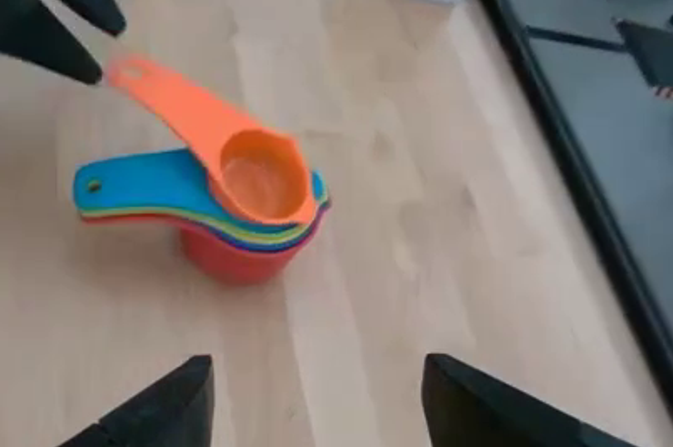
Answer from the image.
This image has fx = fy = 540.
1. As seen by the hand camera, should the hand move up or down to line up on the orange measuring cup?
up
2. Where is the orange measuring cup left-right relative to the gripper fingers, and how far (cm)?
left 2 cm
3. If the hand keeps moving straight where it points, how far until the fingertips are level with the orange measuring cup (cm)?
~22 cm
